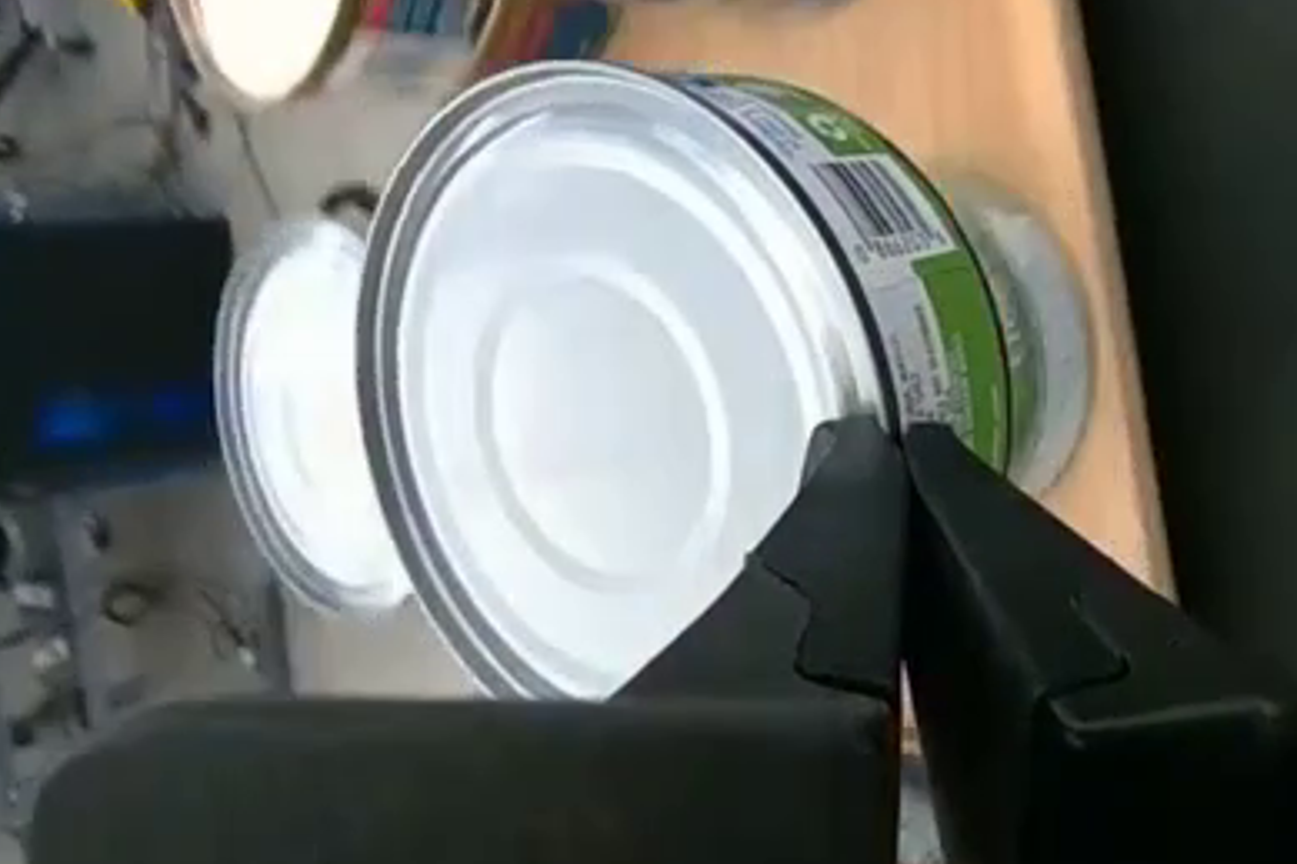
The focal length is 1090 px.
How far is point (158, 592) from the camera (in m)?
2.514
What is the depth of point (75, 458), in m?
1.940
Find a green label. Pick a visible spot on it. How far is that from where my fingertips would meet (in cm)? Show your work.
Where the fingertips would meet: at (902, 486), depth ≈ 11.0 cm
Green label: at (965, 348), depth ≈ 12.5 cm
Ahead = object depth - fingertip depth = 12.5 - 11.0 = 1.5 cm
Right of the fingertips ≈ 0.9 cm
Down from the fingertips ≈ -1.3 cm
Straight-line distance = √(ahead² + right² + down²) = √(1.5² + 0.9² + (-1.3)²) = 2.2 cm
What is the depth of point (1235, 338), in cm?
25.3
